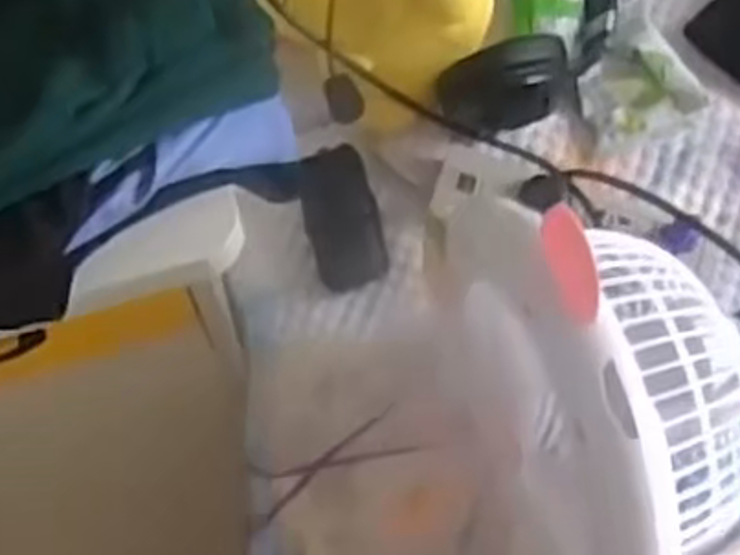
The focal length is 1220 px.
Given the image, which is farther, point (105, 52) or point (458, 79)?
point (458, 79)

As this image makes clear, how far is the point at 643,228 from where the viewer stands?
912 mm

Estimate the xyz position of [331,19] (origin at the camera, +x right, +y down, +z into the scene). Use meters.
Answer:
(-0.028, -0.190, 0.890)

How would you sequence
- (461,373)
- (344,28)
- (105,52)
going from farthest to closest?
1. (344,28)
2. (461,373)
3. (105,52)

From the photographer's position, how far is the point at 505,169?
3.011ft

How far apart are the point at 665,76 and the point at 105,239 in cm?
49.4

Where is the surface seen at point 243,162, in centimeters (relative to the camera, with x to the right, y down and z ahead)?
(-7.3, -6.7, 70.2)

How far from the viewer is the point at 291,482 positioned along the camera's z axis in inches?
35.24

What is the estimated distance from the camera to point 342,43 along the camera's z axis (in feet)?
2.932

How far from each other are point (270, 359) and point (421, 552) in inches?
7.13

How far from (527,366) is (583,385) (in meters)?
0.055

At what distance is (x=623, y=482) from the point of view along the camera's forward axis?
1.968ft

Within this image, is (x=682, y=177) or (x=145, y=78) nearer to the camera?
(x=145, y=78)

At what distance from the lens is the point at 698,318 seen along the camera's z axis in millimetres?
668

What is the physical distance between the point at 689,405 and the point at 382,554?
0.876 feet

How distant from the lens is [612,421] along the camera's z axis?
0.590m

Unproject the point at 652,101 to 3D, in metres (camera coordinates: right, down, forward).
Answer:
(0.220, -0.136, 0.942)

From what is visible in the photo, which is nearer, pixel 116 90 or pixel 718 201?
pixel 116 90

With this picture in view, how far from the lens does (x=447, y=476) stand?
811 millimetres

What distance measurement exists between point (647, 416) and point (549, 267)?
0.288 ft

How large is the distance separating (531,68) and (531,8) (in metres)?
0.099

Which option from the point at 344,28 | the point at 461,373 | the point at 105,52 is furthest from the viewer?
the point at 344,28

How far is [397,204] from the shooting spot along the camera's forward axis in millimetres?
919
